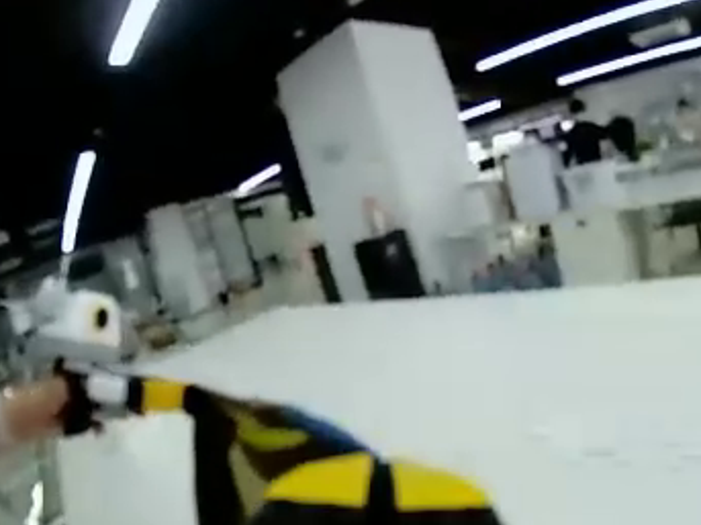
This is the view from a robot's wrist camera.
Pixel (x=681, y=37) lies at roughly 4.24 metres from the camera.
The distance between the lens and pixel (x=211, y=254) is 6.06 metres.
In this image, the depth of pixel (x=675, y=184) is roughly 2.05 metres.
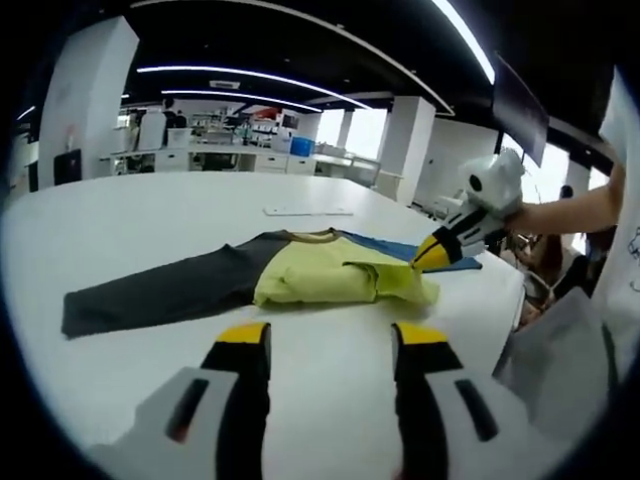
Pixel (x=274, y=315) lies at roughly 0.25 metres from the camera.
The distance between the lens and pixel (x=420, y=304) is 0.32 metres.
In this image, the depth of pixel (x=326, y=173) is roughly 3.39 metres.
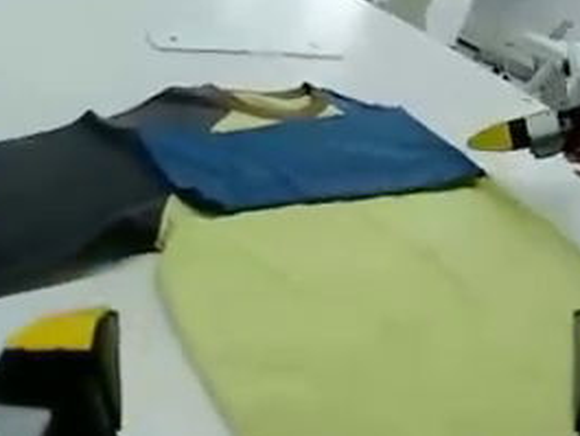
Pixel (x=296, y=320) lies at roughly 0.25 metres from the camera.
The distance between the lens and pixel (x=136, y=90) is 0.40 metres.
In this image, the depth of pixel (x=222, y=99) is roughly 0.41 metres.
